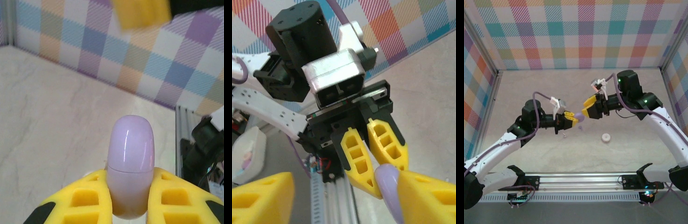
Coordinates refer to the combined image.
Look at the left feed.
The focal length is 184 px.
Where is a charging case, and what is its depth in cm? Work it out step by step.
Pixel: (130, 161)
Edges: (106, 164), (153, 170)
Size in pixels = sqrt((153 - 106)^2 + (170 - 164)^2) = 47 px
True size: about 1.9 cm
Distance from the camera = focal length * true size / size in pixels = 184 * 1.9 / 47 = 7.4 cm
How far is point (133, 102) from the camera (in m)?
0.676
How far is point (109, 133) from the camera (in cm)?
50.5
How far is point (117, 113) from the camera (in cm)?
59.0
